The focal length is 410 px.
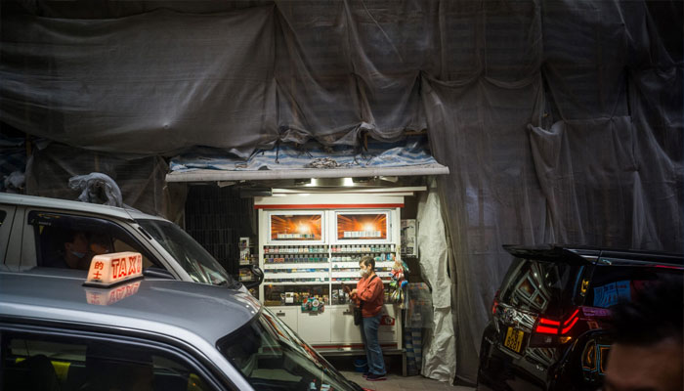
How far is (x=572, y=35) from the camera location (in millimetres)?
6211

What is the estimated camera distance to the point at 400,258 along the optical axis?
23.3ft

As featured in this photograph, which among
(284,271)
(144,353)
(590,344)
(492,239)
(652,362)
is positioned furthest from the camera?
(284,271)

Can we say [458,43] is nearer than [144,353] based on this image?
No

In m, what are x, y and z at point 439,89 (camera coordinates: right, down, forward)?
(1.49, -1.62, 6.28)

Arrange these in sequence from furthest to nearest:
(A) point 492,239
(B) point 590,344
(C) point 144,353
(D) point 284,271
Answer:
(D) point 284,271, (A) point 492,239, (B) point 590,344, (C) point 144,353

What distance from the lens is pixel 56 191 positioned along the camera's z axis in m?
5.97

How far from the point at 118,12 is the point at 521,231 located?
6.86 metres

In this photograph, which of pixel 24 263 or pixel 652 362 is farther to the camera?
pixel 24 263

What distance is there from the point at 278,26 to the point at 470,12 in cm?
287

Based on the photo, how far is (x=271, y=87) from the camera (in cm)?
625

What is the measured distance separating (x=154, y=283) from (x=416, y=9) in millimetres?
5504

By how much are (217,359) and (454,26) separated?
5964 mm

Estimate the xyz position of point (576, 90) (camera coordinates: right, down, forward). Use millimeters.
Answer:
(3586, -1610, 6297)

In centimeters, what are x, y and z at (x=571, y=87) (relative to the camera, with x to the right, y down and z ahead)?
(351, -165, 629)

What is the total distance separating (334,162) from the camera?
6137mm

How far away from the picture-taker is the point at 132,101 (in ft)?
19.3

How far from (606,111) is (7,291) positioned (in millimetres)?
7280

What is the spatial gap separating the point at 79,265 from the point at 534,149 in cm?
593

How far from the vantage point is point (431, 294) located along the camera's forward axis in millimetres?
6695

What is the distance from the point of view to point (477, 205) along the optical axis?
6113 millimetres

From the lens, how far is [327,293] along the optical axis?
723cm

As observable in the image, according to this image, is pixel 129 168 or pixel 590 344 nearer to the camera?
pixel 590 344
